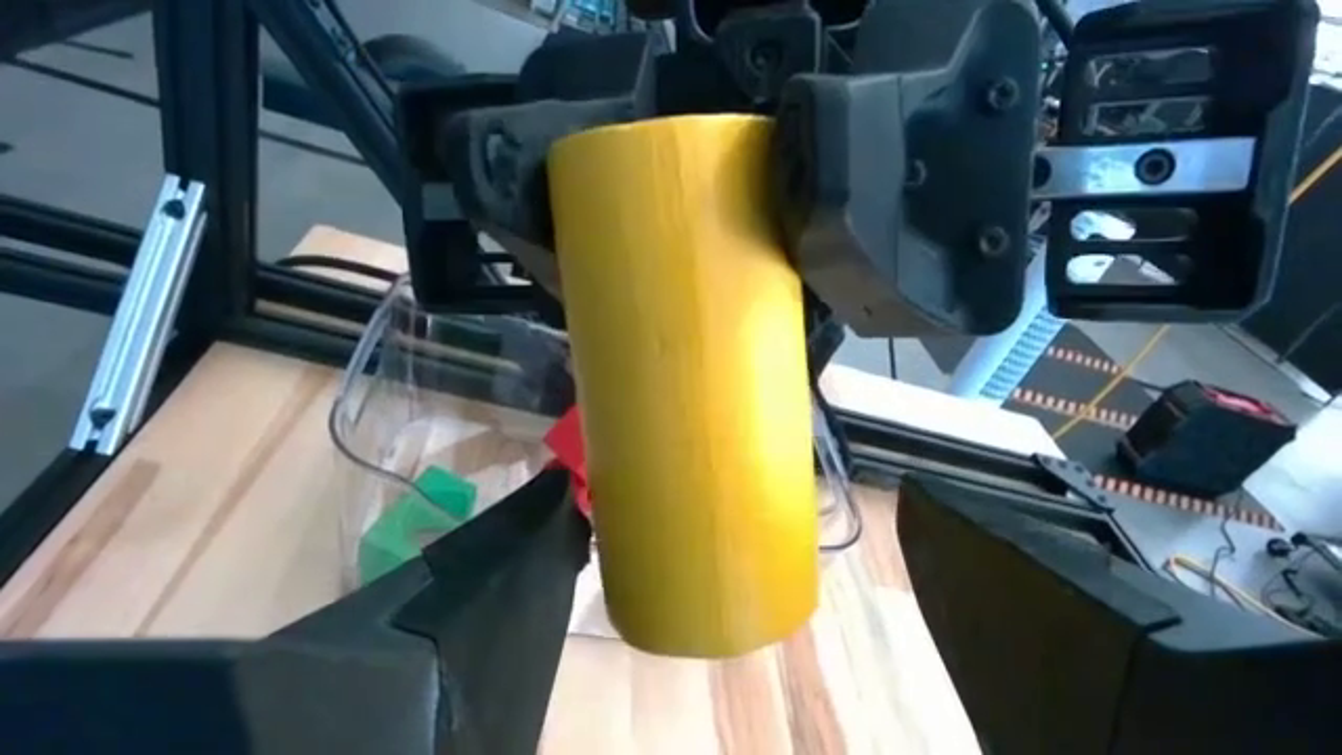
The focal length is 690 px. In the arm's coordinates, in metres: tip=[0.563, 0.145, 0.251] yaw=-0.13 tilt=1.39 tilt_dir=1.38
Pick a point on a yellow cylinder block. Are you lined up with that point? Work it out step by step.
Yellow cylinder block: at (693, 359)
Spot straight below the gripper: (749, 496)
Gap right in the picture ≈ -0.019 m
Gap up in the picture ≈ -0.016 m, ignoring height (the point only appears above the landing spot because of the viewpoint)
Picture right, in the arm's axes = (cos(yaw), sin(yaw)) = (cos(-0.13), sin(-0.13)) = (0.992, -0.130)
Picture up, in the arm's axes = (-sin(yaw), cos(yaw)) = (0.130, 0.992)
Move = gap right · picture right + gap up · picture up = -0.019 · (0.992, -0.130) + (-0.016) · (0.130, 0.992) = (-0.021, -0.013) m
Goal = tip + move = (0.563, 0.145) + (-0.021, -0.013) = (0.542, 0.132) m
Length of the move = √((-0.021)² + (-0.013)²) = 0.025 m
Lined up (within 0.02 m)? 0.025 ≥ 0.02, so no
